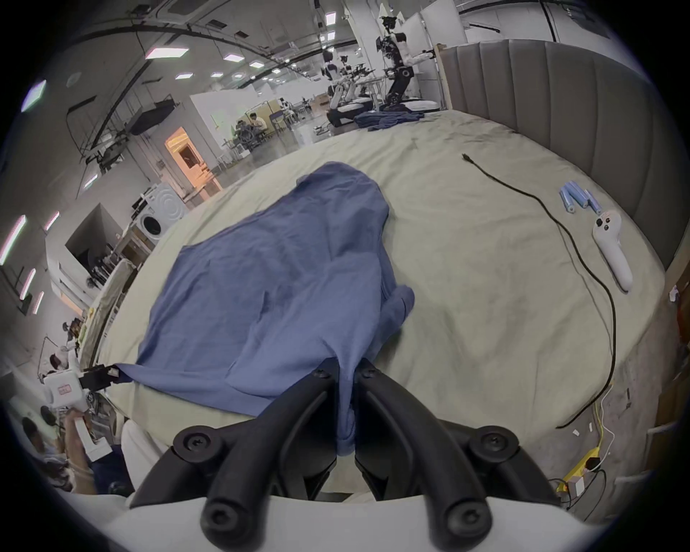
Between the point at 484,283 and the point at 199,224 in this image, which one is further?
the point at 199,224

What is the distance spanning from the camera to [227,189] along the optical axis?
0.897m

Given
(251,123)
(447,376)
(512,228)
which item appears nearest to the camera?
(447,376)

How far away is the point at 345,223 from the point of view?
0.305m

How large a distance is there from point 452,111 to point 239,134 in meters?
6.650

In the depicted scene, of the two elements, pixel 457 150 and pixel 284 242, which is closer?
pixel 284 242

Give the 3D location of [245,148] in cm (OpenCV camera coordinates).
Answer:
(-309.5, -397.7, 506.8)

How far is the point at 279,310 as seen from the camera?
25.4 cm

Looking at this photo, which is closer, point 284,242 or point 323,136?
point 284,242

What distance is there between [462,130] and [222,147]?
727.9 cm

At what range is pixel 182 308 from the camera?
35.0 centimetres

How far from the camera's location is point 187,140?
14.607 ft

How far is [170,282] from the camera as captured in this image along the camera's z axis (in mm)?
457

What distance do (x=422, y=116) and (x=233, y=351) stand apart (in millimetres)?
1082

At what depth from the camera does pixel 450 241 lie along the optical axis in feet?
0.814

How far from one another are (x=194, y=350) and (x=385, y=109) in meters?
2.731

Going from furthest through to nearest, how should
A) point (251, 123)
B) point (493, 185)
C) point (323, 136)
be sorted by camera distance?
point (251, 123), point (323, 136), point (493, 185)

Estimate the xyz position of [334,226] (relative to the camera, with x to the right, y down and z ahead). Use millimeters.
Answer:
(-17, -80, 320)

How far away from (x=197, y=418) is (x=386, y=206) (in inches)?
17.36

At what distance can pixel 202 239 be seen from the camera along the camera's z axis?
0.561 meters

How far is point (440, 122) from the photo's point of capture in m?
0.593

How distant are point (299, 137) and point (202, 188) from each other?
3435mm

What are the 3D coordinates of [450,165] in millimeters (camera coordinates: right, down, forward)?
(230, -242, 365)
